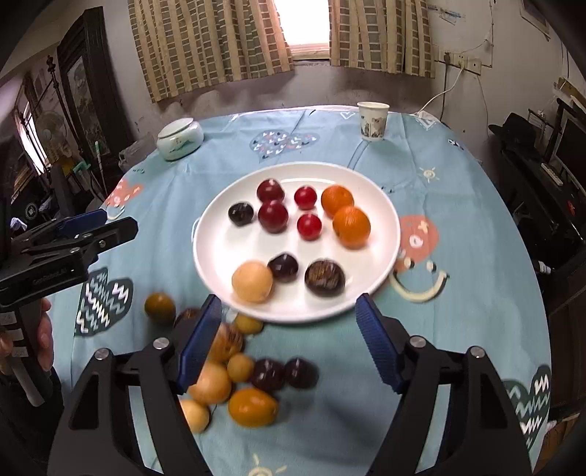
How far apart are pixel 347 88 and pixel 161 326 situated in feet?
3.81

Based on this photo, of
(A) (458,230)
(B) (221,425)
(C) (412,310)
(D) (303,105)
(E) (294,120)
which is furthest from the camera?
(D) (303,105)

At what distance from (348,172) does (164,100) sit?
141.4 centimetres

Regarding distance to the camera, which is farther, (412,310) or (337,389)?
(412,310)

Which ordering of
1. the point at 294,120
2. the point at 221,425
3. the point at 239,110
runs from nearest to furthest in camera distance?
the point at 221,425, the point at 294,120, the point at 239,110

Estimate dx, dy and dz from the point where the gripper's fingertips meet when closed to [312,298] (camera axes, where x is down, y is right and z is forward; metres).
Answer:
(0.024, 0.023, 0.098)

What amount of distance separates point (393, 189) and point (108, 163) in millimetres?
1857

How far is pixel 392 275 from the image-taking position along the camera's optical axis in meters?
0.24

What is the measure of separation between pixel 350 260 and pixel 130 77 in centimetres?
176.2

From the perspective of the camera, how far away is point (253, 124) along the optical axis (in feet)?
1.93

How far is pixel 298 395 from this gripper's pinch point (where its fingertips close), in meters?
0.11

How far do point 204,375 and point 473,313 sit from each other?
282 millimetres

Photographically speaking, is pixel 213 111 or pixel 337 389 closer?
pixel 337 389

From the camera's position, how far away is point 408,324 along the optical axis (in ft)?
0.64

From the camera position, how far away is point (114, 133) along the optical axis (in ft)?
3.71

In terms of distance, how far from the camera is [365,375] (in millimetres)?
172

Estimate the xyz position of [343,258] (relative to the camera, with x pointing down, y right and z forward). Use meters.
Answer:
(0.022, 0.062, 0.257)

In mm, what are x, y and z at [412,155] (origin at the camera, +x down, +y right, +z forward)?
(-169, 246, 384)

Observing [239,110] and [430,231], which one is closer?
[430,231]

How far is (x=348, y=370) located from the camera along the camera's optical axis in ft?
0.59

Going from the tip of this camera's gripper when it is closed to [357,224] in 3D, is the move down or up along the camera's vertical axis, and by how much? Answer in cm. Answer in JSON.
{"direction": "up", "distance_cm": 5.3}

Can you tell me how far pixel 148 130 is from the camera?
1256 mm

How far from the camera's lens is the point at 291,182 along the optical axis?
1.144ft

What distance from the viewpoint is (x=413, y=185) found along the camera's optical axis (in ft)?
1.05

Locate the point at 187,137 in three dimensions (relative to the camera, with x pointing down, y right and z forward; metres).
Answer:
(-0.263, -0.266, 0.498)

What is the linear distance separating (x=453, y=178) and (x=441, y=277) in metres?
0.21

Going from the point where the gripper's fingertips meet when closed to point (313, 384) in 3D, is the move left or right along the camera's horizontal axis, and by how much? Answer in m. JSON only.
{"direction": "right", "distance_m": 0.020}
